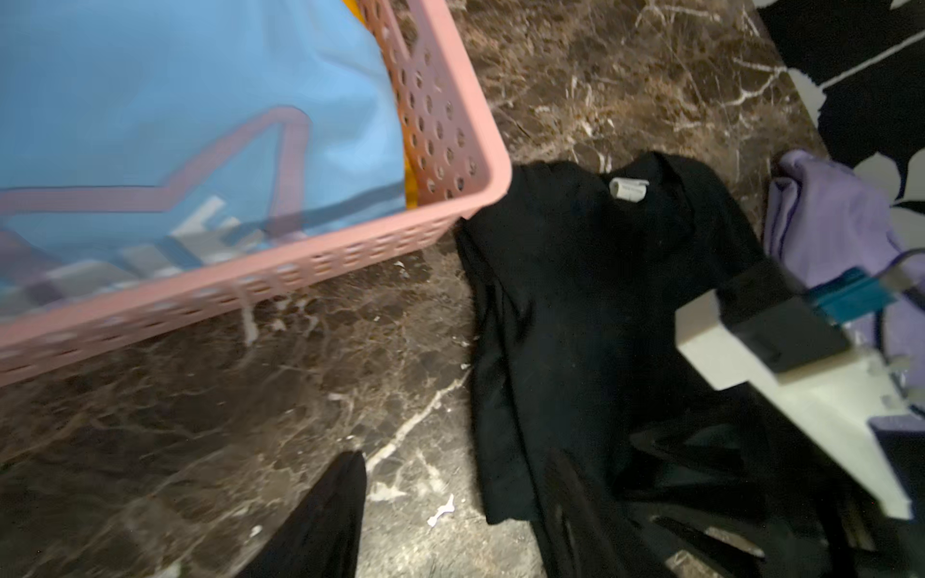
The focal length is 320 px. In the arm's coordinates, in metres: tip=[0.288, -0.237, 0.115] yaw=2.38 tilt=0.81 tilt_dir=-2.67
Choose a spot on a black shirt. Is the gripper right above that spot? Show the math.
Black shirt: pixel (576, 274)
Going straight down, the gripper lands at: (397, 423)
Offset right in the picture ≈ 0.126 m
Offset up in the picture ≈ 0.094 m
Picture right, in the arm's axes = (cos(yaw), sin(yaw)) = (cos(2.38), sin(2.38)) = (-0.724, 0.690)
Picture up, in the arm's axes = (-sin(yaw), cos(yaw)) = (-0.690, -0.724)
Move = offset right × picture right + offset up × picture up = 0.126 × (-0.724, 0.690) + 0.094 × (-0.690, -0.724) = (-0.156, 0.019) m
Goal = tip + move = (0.288, -0.237) + (-0.156, 0.019) = (0.132, -0.218) m
Distance to move = √((-0.156)² + 0.019²) = 0.157 m
Lined up (within 0.02 m)? 0.157 ≥ 0.02, so no
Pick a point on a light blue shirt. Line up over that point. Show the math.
Light blue shirt: pixel (150, 100)
Going straight down, the gripper lands at: (397, 423)
Offset right in the picture ≈ -0.128 m
Offset up in the picture ≈ 0.138 m
Picture right, in the arm's axes = (cos(yaw), sin(yaw)) = (cos(2.38), sin(2.38)) = (-0.724, 0.690)
Picture up, in the arm's axes = (-sin(yaw), cos(yaw)) = (-0.690, -0.724)
Move = offset right × picture right + offset up × picture up = -0.128 × (-0.724, 0.690) + 0.138 × (-0.690, -0.724) = (-0.003, -0.188) m
Goal = tip + move = (0.288, -0.237) + (-0.003, -0.188) = (0.285, -0.425) m
Distance to move = √((-0.003)² + (-0.188)²) = 0.188 m
Lined up before moving (within 0.02 m)? 0.188 ≥ 0.02, so no
